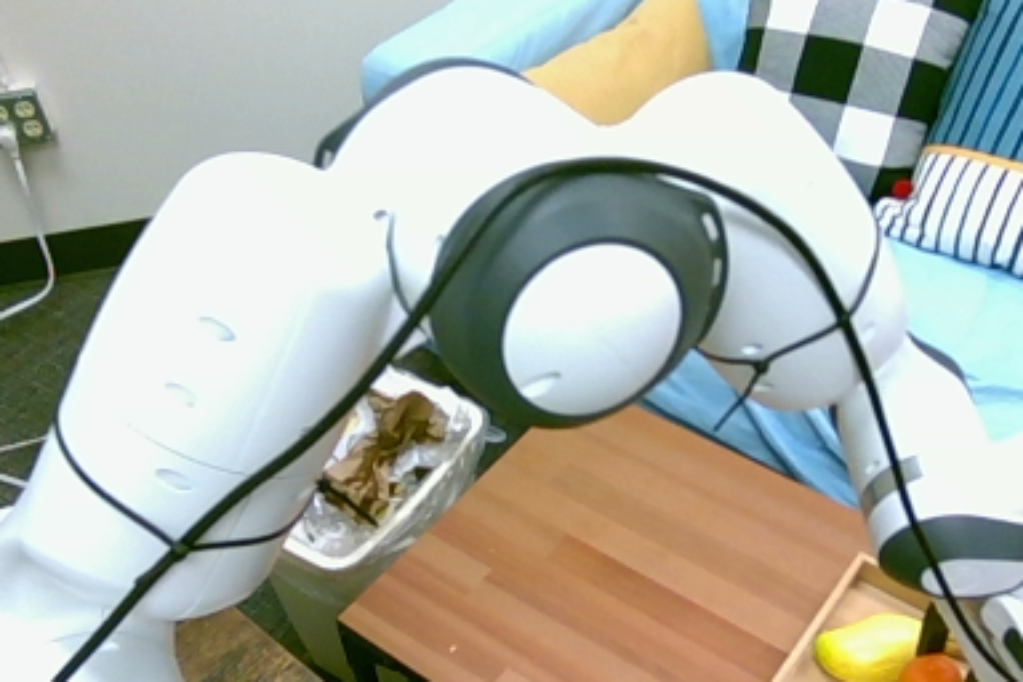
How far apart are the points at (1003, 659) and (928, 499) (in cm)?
20.5
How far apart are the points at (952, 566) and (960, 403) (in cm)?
12.7
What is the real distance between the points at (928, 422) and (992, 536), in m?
0.092
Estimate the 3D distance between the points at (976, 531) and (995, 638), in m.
0.190
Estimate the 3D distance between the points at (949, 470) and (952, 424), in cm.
4.3
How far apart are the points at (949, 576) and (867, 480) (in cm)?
8.6
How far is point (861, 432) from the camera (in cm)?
76.1
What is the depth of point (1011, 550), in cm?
68.9
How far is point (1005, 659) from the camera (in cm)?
82.3
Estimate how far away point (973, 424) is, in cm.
74.4
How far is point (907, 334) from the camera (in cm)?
54.6
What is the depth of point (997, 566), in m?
0.697
